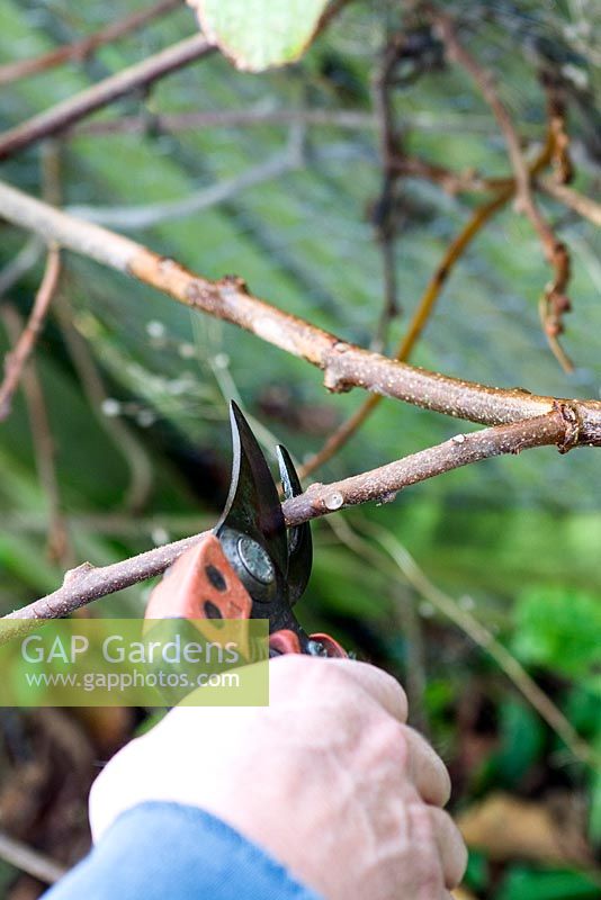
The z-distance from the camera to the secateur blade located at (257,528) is 50 centimetres.
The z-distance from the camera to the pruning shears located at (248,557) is 49 centimetres.
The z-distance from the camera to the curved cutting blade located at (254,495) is 50 centimetres.
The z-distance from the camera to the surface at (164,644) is 47 centimetres.
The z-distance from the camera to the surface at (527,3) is 74 centimetres.
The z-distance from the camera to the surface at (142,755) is 46 centimetres.
